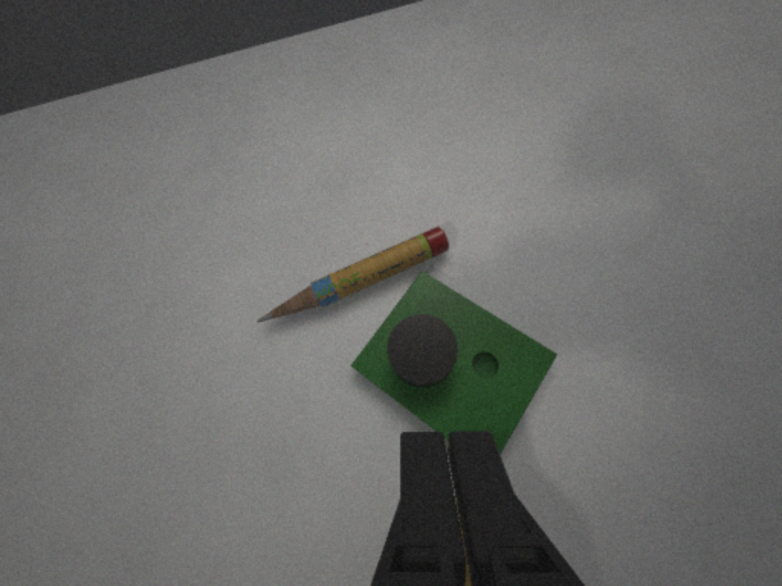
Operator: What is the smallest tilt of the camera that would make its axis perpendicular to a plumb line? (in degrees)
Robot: 69
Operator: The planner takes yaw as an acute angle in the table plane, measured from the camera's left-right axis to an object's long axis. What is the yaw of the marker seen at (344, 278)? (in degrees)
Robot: 24
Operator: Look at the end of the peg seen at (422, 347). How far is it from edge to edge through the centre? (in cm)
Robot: 3
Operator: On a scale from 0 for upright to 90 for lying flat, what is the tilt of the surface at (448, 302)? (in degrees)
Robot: 90
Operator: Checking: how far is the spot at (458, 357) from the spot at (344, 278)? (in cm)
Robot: 7
